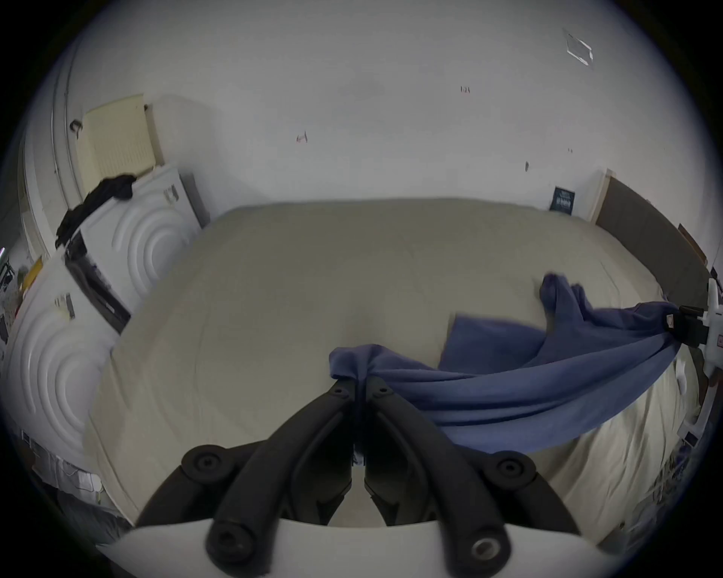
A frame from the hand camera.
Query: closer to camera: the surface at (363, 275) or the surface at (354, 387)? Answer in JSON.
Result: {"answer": "surface at (354, 387)"}
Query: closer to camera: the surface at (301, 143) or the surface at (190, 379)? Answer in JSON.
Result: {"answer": "surface at (190, 379)"}
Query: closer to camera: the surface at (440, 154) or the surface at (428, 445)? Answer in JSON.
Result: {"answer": "surface at (428, 445)"}
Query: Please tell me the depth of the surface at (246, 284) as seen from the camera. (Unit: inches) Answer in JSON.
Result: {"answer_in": 16.3}
